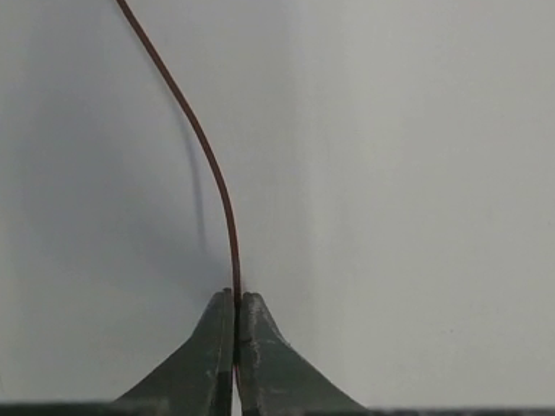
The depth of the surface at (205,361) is 3.7 in.
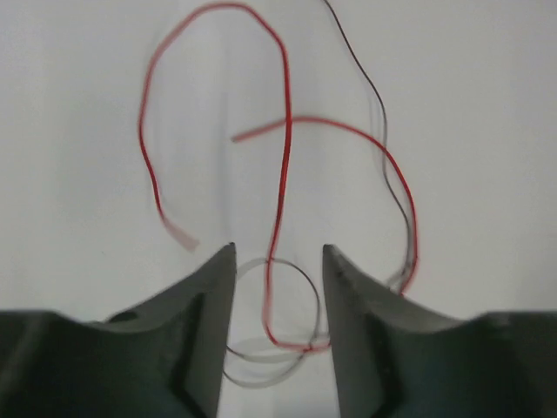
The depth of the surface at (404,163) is 11.9 in.
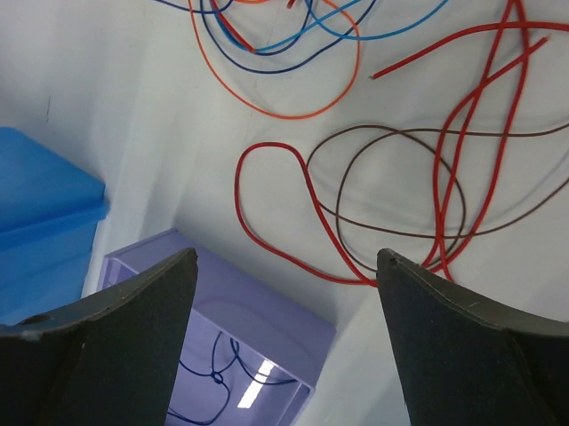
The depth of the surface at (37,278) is 11.7 in.
